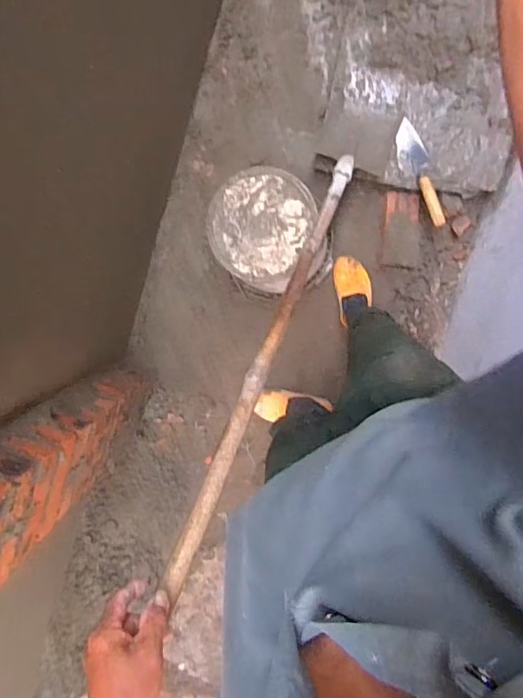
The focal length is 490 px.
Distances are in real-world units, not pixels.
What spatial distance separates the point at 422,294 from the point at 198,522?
105.9 centimetres

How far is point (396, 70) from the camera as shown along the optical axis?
1.302 m

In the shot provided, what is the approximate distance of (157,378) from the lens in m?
1.511

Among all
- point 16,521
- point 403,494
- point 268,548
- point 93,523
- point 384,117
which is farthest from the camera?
point 93,523

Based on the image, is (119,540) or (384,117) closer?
(384,117)

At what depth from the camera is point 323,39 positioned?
1364 mm

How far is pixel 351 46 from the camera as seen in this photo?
1295 mm

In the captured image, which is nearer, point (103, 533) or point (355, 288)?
point (355, 288)

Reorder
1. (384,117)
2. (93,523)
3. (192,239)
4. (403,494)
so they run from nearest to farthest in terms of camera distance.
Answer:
(403,494) < (384,117) < (192,239) < (93,523)

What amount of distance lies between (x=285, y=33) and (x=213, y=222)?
663 mm

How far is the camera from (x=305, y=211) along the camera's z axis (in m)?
1.095

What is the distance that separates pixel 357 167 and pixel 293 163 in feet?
0.621

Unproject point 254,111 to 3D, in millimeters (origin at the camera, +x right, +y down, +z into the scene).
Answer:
(-21, -677, 1402)

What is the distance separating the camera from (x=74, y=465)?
38.39 inches

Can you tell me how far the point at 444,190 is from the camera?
1.355 m

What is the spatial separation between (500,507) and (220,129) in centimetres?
137.3

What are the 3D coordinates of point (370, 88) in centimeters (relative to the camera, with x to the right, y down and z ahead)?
(28.9, -69.1, 130.8)

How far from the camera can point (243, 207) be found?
3.659 ft

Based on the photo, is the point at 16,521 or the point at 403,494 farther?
the point at 16,521

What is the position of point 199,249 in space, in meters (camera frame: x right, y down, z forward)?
(-0.184, -0.294, 1.461)

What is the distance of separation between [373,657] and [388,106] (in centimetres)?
137.5

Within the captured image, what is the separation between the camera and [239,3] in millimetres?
1358

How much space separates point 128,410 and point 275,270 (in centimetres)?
54.4
